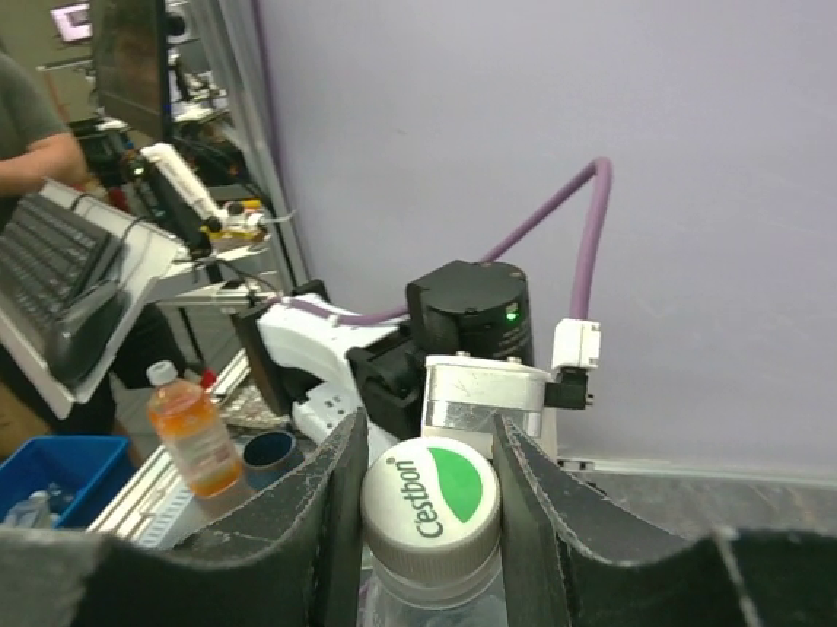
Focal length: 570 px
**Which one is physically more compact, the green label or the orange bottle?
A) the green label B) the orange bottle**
A

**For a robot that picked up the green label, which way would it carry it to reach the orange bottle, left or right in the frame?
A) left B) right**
A

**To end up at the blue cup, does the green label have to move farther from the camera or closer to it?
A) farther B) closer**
A

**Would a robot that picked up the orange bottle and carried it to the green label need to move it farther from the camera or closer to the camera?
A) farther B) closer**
B

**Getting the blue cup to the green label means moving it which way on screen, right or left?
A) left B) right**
B

